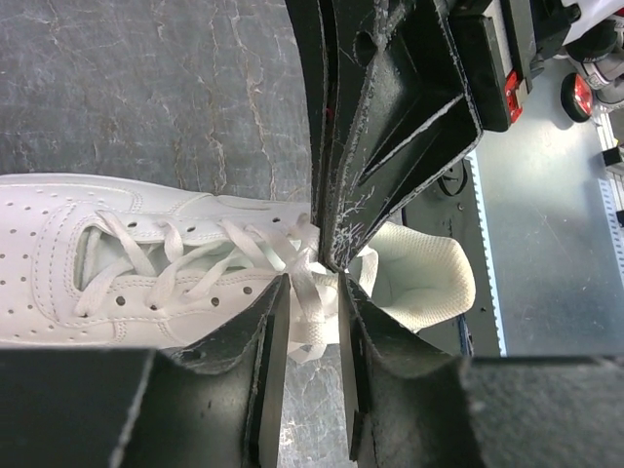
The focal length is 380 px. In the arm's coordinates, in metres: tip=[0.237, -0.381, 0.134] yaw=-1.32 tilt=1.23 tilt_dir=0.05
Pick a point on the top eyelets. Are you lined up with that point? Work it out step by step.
Top eyelets: pixel (276, 219)
Where the gripper would land, going straight down: (304, 286)
Offset right in the picture ≈ -0.005 m
Offset up in the picture ≈ 0.034 m
Picture right, in the arm's axes = (cos(yaw), sin(yaw)) = (cos(-1.32), sin(-1.32)) = (0.248, -0.969)
Picture up, in the arm's axes = (-sin(yaw), cos(yaw)) = (0.969, 0.248)
Move = offset right × picture right + offset up × picture up = -0.005 × (0.248, -0.969) + 0.034 × (0.969, 0.248) = (0.032, 0.013) m
Goal = tip + move = (0.237, -0.381) + (0.032, 0.013) = (0.269, -0.368) m
Distance to move = √(0.032² + 0.013²) = 0.035 m
Lined up (within 0.02 m)? 0.035 ≥ 0.02, so no
